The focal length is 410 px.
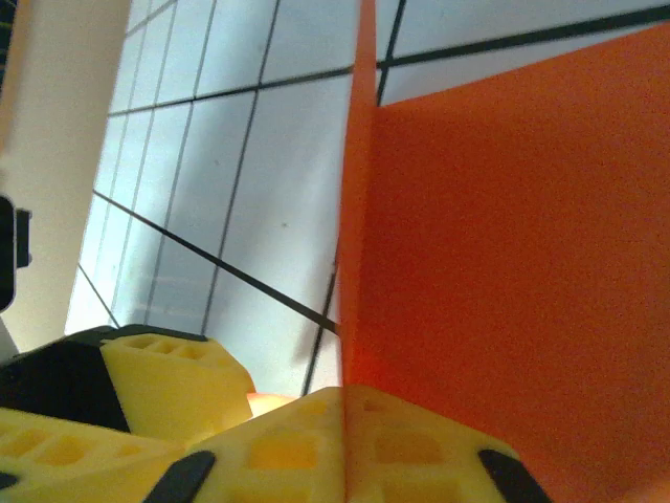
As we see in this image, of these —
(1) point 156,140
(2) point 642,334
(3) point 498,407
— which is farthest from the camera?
(1) point 156,140

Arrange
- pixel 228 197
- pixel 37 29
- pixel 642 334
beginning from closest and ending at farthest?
pixel 642 334 < pixel 228 197 < pixel 37 29

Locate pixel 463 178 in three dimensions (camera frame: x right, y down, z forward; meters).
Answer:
(0.038, -0.023, 0.121)

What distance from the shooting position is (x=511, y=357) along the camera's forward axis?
0.341 ft

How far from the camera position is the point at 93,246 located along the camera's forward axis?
1.621 feet

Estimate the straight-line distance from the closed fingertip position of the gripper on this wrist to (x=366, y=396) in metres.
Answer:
0.013

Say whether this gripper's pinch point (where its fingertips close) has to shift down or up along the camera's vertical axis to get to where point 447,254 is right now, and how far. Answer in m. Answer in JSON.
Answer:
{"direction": "up", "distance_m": 0.035}

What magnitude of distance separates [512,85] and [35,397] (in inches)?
7.20

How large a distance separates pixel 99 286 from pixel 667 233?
19.10 inches

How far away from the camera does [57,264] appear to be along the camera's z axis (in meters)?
0.595

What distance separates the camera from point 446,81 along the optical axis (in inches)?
5.15

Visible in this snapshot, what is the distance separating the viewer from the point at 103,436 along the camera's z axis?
9.3cm

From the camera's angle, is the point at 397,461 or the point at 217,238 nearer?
the point at 397,461

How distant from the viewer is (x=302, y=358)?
0.550 feet

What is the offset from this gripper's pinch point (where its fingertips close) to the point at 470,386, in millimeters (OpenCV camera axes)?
(35, 1, 18)

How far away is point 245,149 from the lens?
22.9 cm

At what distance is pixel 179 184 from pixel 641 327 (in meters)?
0.286

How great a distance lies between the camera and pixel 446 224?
0.405 feet

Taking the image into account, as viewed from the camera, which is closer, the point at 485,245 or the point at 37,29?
the point at 485,245

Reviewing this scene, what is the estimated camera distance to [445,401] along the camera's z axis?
116 mm

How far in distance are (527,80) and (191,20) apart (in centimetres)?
31.2

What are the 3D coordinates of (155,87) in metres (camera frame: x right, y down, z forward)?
(-0.168, -0.158, 0.385)

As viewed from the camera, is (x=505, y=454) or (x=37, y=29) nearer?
(x=505, y=454)

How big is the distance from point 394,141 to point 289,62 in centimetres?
9.5

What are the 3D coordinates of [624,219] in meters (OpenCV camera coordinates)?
(0.063, -0.008, 0.089)

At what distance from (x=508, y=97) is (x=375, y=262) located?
64 mm

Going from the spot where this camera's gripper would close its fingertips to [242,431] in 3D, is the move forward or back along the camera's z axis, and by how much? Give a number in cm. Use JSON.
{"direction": "back", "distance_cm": 2.2}
